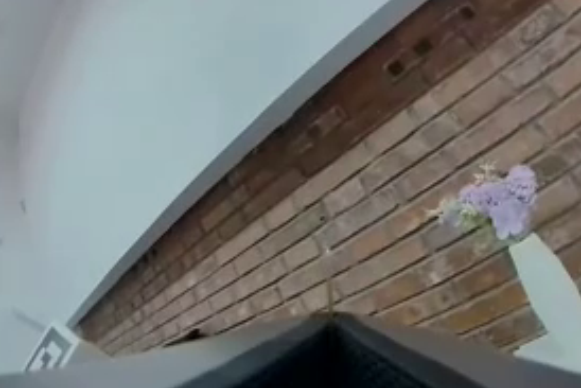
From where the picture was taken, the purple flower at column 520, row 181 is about 42.7 cm away.
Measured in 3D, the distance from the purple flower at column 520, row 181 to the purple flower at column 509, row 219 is 6.0 cm.
